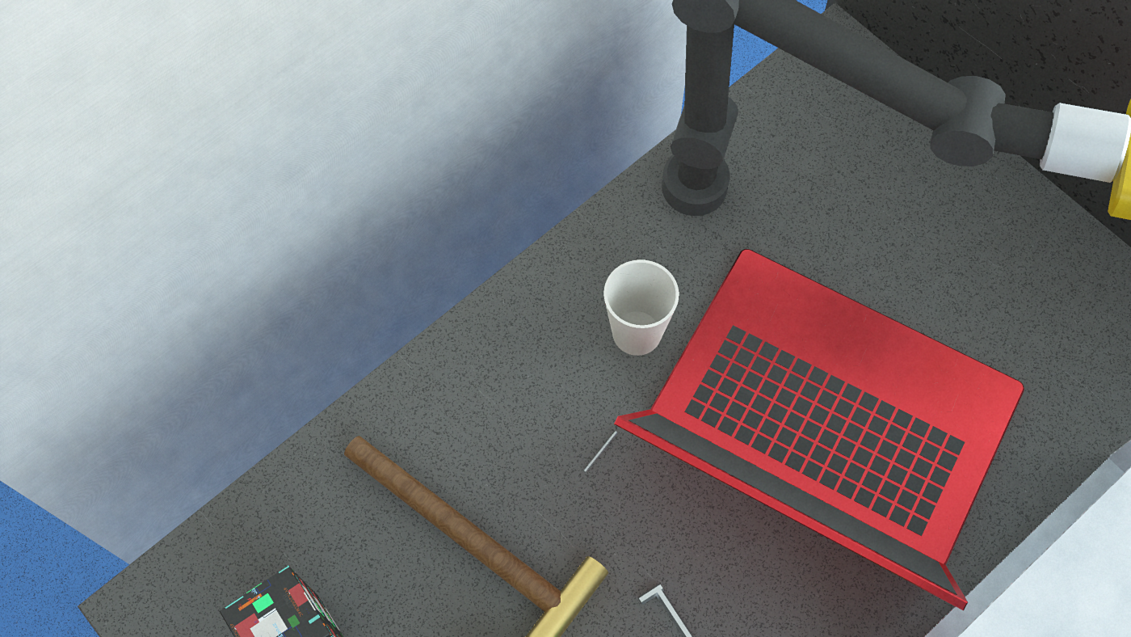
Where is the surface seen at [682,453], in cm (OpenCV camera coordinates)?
(10.1, 11.7, 107.4)

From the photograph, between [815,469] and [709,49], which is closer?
[709,49]

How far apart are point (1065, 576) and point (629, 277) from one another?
20.29 inches

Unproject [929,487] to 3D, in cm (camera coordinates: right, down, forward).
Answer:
(36.4, 16.9, 124.6)

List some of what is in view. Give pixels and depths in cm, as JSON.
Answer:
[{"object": "hammer", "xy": [485, 546], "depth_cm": 121.4}]

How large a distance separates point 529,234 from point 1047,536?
981 millimetres

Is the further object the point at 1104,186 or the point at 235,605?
the point at 1104,186

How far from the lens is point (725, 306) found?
1.327 meters

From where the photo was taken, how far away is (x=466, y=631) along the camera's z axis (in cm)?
120.7

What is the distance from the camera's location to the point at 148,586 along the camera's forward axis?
4.026 ft

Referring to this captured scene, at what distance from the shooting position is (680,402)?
1285 millimetres

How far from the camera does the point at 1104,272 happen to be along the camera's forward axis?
135.2cm

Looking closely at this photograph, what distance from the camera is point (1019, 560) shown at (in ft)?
3.997

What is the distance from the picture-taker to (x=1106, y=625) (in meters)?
0.918

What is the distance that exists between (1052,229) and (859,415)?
32.2 cm

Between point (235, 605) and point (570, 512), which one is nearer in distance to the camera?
point (235, 605)

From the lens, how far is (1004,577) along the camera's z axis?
121.2 cm

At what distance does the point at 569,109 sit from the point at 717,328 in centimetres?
55.2
